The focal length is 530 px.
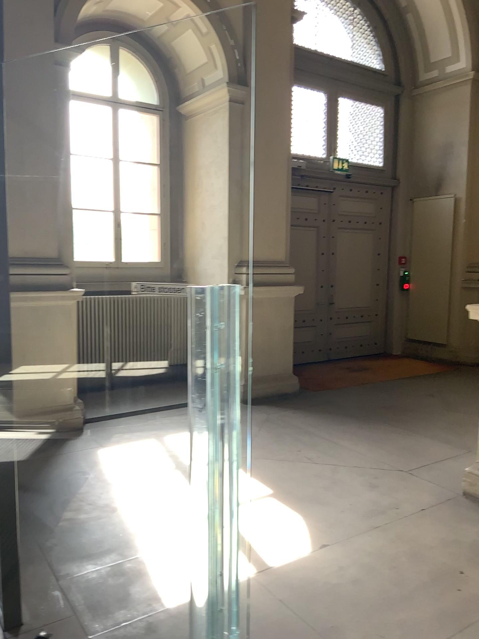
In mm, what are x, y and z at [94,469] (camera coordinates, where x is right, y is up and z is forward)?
(-1065, -1162, 3941)

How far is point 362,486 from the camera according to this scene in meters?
3.76

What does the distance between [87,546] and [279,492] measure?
133 cm

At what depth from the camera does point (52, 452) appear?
14.1ft

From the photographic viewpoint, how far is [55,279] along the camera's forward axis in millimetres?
4699

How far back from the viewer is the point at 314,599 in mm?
2512

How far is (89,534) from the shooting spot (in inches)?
121

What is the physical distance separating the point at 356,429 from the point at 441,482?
46.9 inches

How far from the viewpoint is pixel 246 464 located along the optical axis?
4.12 m

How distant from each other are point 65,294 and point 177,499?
2.19m

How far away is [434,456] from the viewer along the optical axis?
4336 mm

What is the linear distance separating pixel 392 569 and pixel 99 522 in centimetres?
170

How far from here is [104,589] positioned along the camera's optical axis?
8.43 feet

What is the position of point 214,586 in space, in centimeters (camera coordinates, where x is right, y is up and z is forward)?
(-7, -82, 160)

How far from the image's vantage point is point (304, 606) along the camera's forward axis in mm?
2459

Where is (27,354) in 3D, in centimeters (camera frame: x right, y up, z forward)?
(-187, -37, 472)
